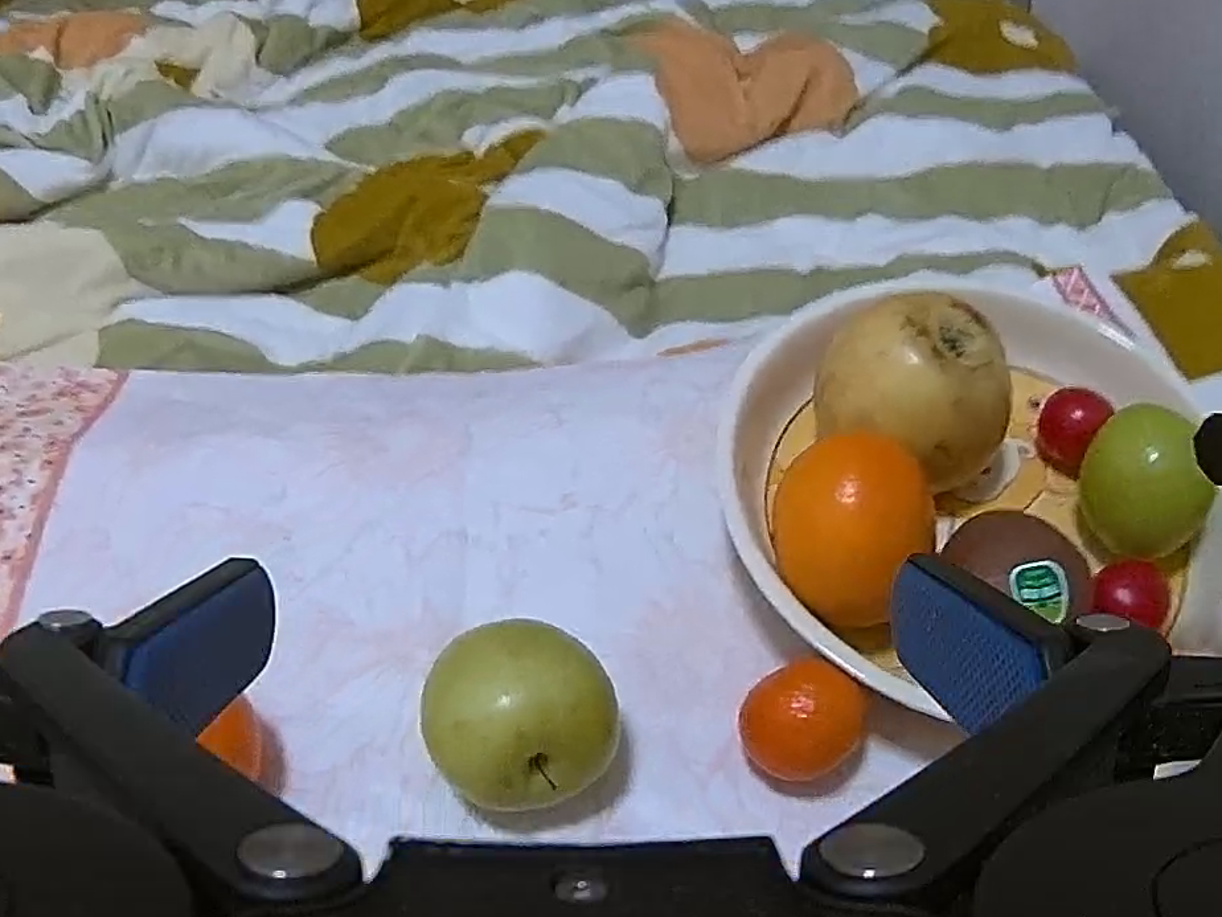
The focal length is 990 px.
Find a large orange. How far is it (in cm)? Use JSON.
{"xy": [855, 498], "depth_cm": 27.7}
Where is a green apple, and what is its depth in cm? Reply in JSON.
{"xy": [516, 707], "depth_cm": 24.5}
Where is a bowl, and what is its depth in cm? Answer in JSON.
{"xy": [1053, 343], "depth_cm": 37.4}
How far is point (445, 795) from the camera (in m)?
0.268
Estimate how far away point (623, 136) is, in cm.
80.3
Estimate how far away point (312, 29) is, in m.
1.039
